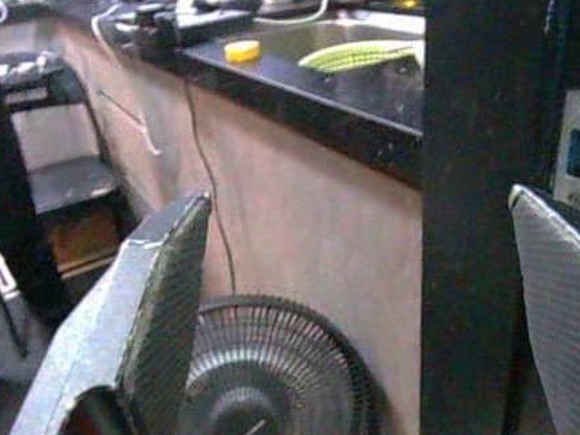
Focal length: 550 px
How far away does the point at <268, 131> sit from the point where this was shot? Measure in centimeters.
67.4cm.
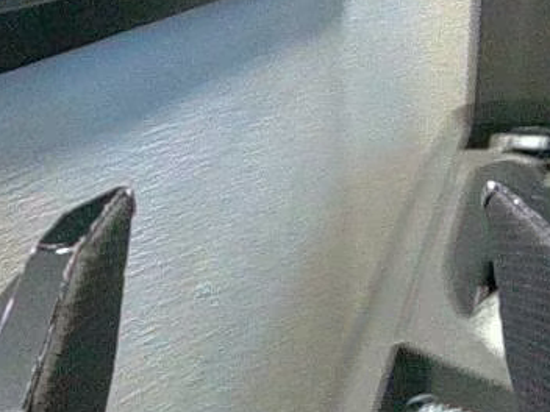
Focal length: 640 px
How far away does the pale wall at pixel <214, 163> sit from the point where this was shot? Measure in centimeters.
44.7cm.
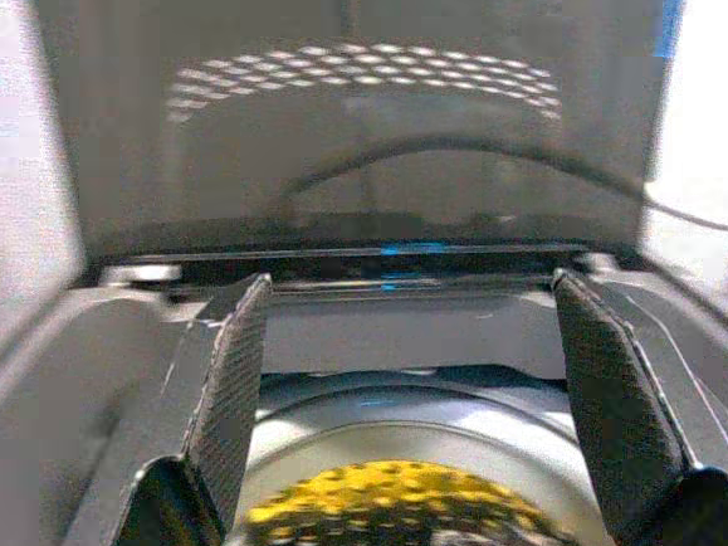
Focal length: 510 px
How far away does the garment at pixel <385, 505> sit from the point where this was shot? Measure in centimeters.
47.6cm.
